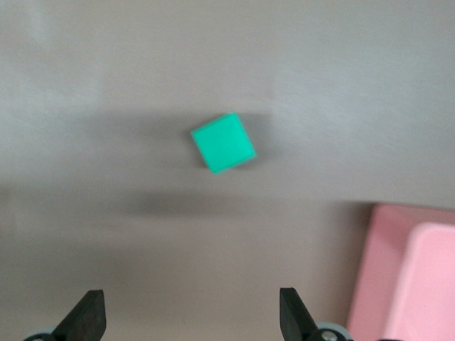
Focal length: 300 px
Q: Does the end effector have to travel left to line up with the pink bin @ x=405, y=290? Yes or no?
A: no
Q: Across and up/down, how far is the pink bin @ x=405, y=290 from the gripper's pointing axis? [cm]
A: 18.5 to the right, 4.6 down
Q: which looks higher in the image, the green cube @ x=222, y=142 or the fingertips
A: the green cube @ x=222, y=142
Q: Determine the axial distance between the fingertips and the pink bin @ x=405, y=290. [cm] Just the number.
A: 9.3
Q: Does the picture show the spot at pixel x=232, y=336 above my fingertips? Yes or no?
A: no
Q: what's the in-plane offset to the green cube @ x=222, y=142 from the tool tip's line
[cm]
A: 2.3 to the right, 8.7 up
